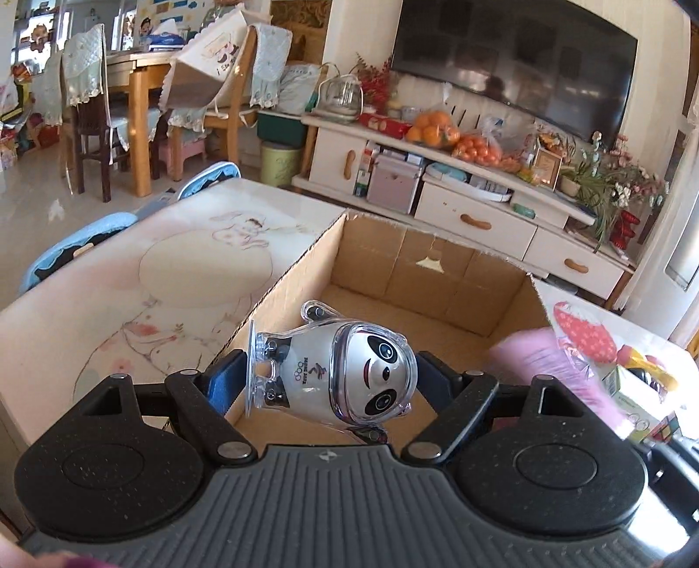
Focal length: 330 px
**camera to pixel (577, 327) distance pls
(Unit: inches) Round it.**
15 in

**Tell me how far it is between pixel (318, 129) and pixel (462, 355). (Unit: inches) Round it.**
52 in

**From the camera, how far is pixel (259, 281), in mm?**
352 mm

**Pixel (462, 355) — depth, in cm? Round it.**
31 cm

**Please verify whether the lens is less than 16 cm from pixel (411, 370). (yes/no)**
Yes

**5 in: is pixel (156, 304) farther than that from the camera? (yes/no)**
Yes

